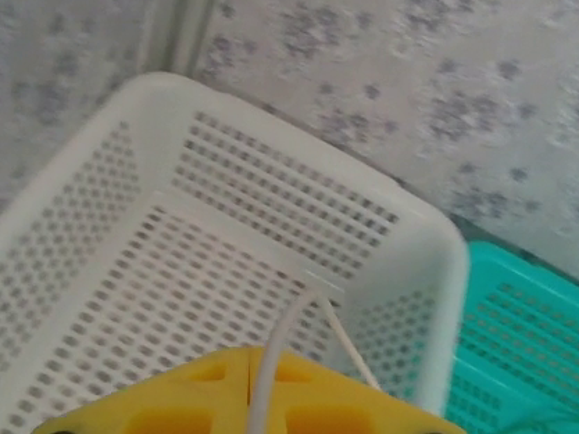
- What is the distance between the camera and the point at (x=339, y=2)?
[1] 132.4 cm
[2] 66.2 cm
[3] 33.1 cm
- 3
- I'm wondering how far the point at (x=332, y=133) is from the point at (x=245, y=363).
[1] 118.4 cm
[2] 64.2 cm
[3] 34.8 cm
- 3
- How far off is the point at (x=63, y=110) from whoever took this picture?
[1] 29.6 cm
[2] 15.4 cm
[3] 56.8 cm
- 1
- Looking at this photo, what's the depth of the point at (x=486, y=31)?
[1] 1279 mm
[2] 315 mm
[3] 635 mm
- 2
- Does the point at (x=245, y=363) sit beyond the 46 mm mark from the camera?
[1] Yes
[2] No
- 1
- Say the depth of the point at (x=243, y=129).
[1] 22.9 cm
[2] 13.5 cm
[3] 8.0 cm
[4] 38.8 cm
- 4
